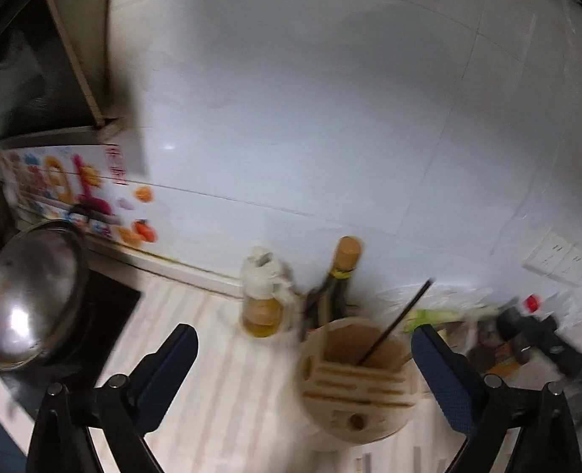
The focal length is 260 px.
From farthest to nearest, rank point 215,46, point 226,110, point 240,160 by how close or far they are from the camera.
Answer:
1. point 240,160
2. point 226,110
3. point 215,46

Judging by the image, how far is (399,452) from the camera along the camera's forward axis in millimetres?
291

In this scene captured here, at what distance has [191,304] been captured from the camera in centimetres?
46.9

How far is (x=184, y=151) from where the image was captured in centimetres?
31.5

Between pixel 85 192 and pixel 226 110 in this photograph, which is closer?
pixel 226 110

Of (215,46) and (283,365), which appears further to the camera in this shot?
(283,365)

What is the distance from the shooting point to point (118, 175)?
1.194 ft

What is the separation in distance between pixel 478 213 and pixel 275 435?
1.439ft

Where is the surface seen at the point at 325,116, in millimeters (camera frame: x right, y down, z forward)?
(35, -128, 254)

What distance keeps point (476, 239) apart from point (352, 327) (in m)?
0.225

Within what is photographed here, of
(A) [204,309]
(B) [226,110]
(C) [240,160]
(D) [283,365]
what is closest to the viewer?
(B) [226,110]

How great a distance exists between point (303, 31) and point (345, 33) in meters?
0.040

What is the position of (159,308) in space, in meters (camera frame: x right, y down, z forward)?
(-0.259, 0.137, 0.449)

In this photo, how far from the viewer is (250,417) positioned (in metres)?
0.332

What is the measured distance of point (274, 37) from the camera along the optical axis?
0.204 m

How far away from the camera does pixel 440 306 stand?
36.5 cm

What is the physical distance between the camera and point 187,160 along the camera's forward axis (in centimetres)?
32.5

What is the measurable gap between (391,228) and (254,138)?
20.9 centimetres

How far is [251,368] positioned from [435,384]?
0.381 m

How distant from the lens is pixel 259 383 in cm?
37.6

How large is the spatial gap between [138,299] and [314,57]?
509 millimetres

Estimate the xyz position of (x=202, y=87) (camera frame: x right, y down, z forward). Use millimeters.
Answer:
(-103, -173, 252)

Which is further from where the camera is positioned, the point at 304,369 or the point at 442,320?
the point at 442,320
